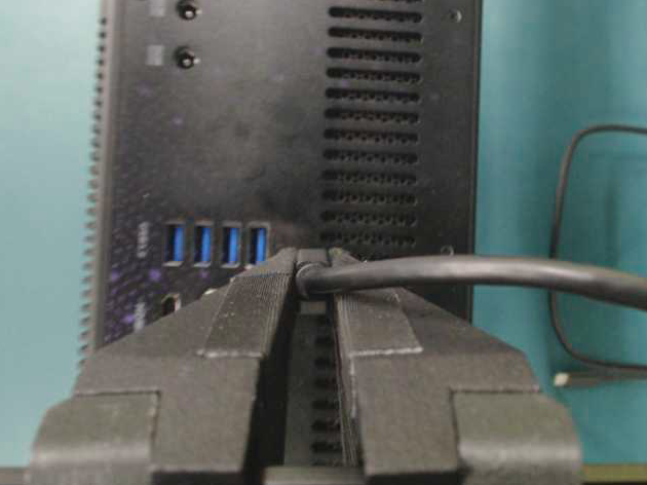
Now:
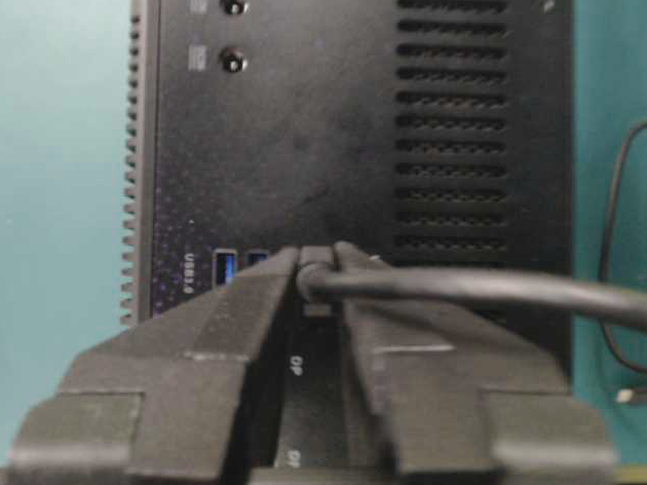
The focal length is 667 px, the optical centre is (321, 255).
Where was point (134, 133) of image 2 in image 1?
[99, 118]
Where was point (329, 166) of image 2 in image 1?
[266, 151]
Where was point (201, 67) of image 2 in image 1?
[158, 63]
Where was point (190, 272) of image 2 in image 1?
[143, 239]
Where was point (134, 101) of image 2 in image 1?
[100, 91]
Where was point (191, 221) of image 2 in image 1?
[145, 195]
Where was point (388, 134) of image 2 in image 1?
[318, 124]
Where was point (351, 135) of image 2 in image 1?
[286, 124]
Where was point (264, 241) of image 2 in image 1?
[208, 214]
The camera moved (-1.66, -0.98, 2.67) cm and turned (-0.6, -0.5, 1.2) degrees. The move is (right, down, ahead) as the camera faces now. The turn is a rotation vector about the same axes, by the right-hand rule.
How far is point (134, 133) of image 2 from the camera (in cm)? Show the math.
In image 1: (99, 118)
Lens distortion: small
With the camera's turn undone = (99, 118) rotated by (0.6, 0.5, -1.2) degrees = (102, 116)
Shift in x = 102 - 134 = -32 px
Pixels from centre = 102 - 321 = -219 px
Depth = (focal length · move right - pixels from centre · move ahead) / shift = (667 · (-1.66) - (-219) · 2.67) / (-32) = (-1107.22 - (-584.73)) / (-32) = -522.49 / (-32) = 16.3 cm
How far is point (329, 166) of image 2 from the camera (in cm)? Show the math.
In image 1: (266, 151)
Lens distortion: small
With the camera's turn undone = (266, 151) rotated by (0.6, 0.5, -1.2) degrees = (270, 145)
Shift in x = 270 - 329 = -59 px
Pixels from centre = 270 - 321 = -51 px
Depth = (focal length · move right - pixels from centre · move ahead) / shift = (667 · (-1.66) - (-51) · 2.67) / (-59) = (-1107.22 - (-136.17)) / (-59) = -971.05 / (-59) = 16.5 cm
